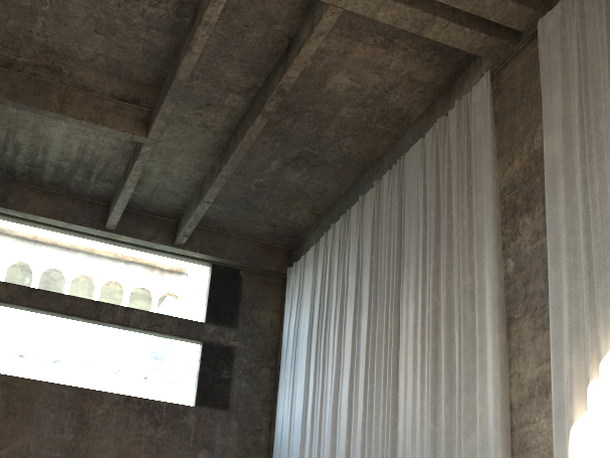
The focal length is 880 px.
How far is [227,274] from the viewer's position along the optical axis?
61.9 feet

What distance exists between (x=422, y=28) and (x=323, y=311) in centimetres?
606

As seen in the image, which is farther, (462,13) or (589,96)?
(462,13)

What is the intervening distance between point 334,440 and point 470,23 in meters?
6.82

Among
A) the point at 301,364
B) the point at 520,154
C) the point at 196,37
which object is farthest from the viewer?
the point at 301,364

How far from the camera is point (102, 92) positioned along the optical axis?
1461 cm

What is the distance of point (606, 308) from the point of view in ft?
28.6

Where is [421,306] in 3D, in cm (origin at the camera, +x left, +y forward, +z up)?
(-165, 1245, -110)

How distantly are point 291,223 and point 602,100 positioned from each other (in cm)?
935

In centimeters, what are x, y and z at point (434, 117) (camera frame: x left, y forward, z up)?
(-204, 1400, 174)

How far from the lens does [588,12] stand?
33.9ft

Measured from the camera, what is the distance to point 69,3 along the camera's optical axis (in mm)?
12761

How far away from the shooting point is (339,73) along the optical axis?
45.0 ft

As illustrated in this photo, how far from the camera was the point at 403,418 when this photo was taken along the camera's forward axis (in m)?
12.1

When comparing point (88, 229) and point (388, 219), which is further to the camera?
point (88, 229)

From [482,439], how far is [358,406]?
12.4 ft

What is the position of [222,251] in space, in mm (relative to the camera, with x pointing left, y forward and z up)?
(1734, 18664, -475)

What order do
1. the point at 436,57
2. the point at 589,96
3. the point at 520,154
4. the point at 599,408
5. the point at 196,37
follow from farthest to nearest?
1. the point at 436,57
2. the point at 196,37
3. the point at 520,154
4. the point at 589,96
5. the point at 599,408

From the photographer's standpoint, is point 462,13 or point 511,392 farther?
point 462,13

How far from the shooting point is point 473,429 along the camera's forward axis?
34.4 ft

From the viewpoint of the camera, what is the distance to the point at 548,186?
10.2m

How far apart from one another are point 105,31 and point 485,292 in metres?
6.75

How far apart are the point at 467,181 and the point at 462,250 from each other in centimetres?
101
